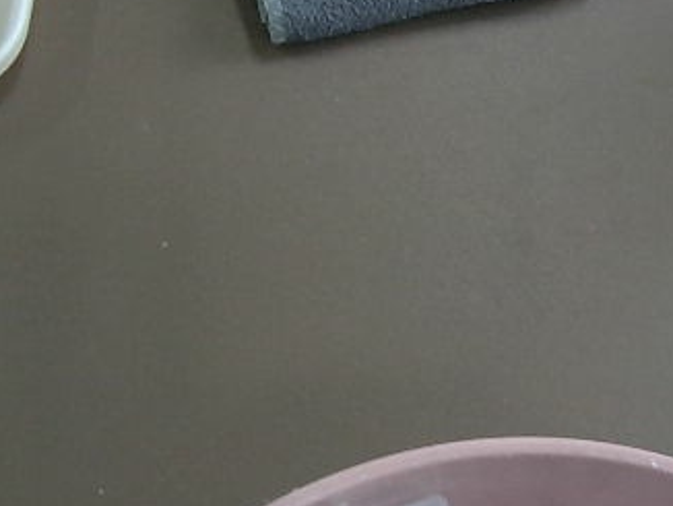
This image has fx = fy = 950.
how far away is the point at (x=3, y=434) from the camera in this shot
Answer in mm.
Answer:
277 mm
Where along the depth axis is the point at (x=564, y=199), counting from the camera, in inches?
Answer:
12.3 in
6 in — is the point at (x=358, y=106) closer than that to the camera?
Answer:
No
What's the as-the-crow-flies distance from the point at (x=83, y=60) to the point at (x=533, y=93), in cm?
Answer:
15.1 cm
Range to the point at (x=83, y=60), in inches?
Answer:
13.1 in
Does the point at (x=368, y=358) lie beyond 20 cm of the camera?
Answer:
Yes
